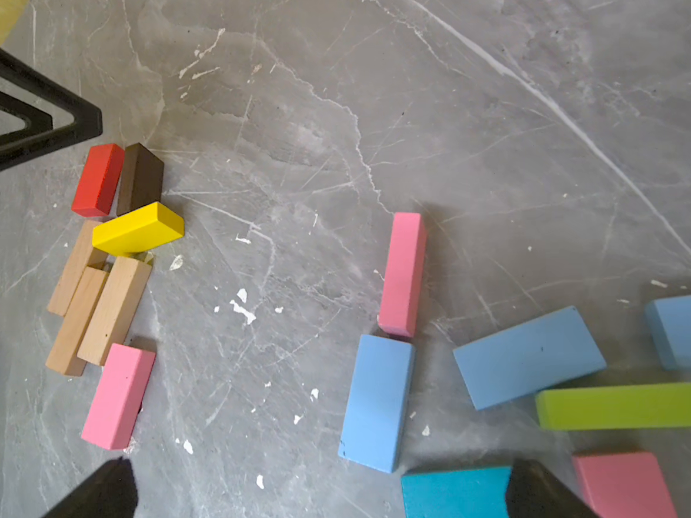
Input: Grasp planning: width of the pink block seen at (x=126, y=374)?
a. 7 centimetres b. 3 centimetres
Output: b
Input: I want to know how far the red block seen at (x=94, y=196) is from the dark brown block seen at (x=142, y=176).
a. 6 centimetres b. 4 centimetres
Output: a
